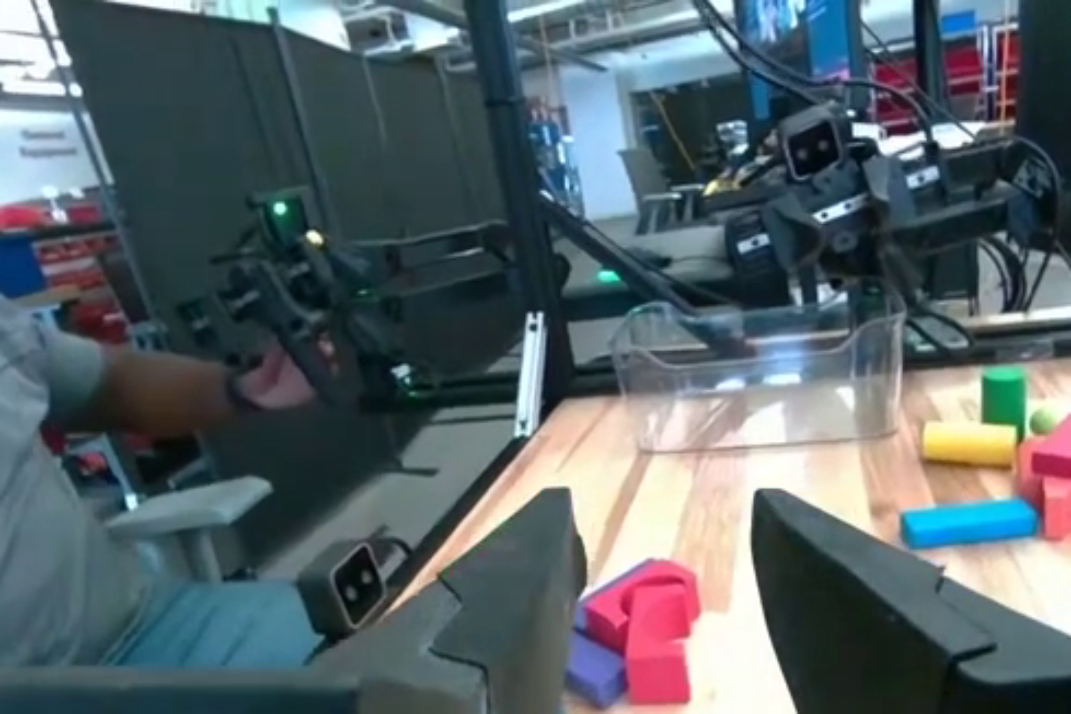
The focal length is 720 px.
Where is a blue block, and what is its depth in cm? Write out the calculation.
Location: (984, 522)
Edges: (900, 530), (1035, 516)
Span in pixels = sqrt((1035 - 900)^2 + (530 - 516)^2) = 136 px
Actual span ≈ 7.9 cm
Depth = focal length * actual span / span in pixels = 720 * 7.9 / 136 = 41.8 cm
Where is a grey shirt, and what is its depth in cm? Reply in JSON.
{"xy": [16, 583], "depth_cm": 54.7}
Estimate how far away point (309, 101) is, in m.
2.113
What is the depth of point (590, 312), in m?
0.893
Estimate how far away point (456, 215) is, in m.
3.025
